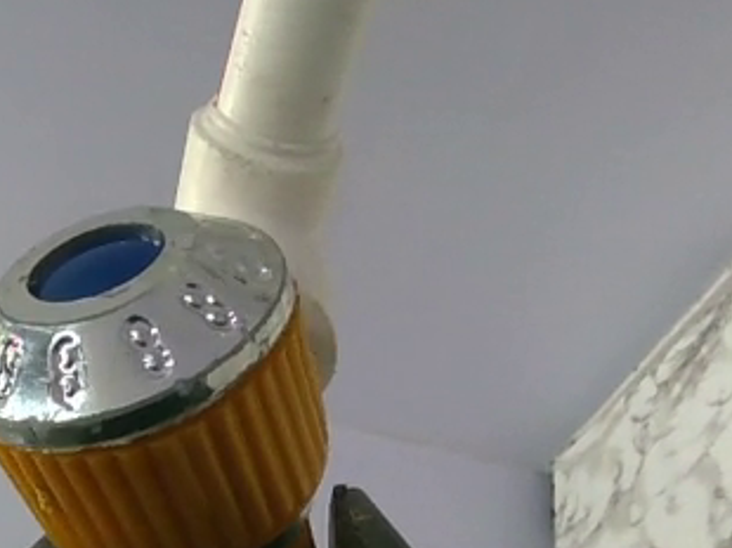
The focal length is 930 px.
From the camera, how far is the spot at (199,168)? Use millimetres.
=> 181 millimetres.
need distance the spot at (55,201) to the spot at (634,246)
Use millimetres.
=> 454 millimetres.
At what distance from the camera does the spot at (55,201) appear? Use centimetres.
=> 73.5 centimetres.
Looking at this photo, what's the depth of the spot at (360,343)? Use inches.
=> 33.7 inches.
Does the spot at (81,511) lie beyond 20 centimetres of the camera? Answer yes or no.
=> No.
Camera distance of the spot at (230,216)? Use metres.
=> 0.181 metres.
